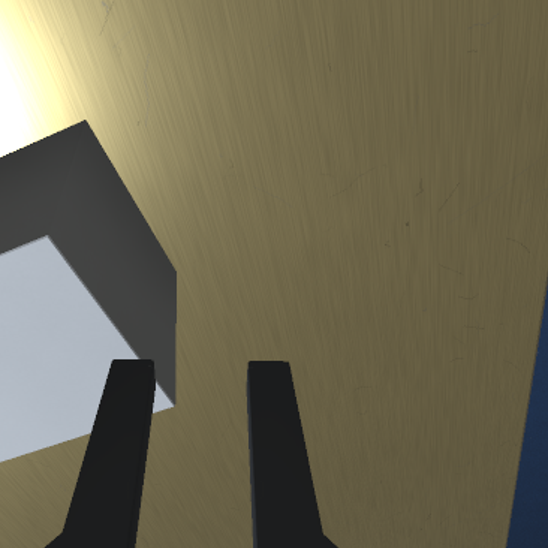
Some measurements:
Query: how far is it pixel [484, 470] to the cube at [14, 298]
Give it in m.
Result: 0.26 meters.
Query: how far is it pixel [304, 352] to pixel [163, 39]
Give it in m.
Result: 0.13 meters.
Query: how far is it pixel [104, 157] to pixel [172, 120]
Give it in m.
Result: 0.02 meters.
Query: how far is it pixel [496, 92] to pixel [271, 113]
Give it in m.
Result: 0.06 meters.
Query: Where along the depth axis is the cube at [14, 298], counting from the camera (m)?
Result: 0.12 meters.
